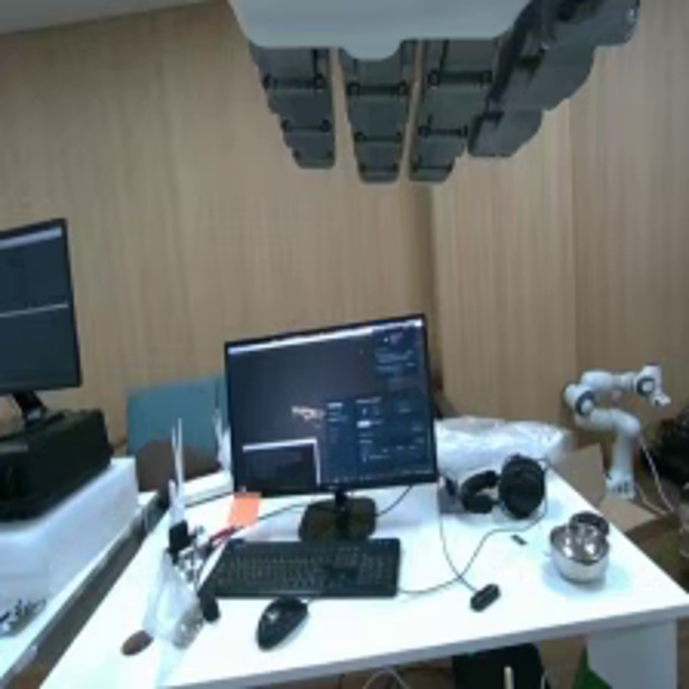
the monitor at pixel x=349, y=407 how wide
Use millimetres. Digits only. 539
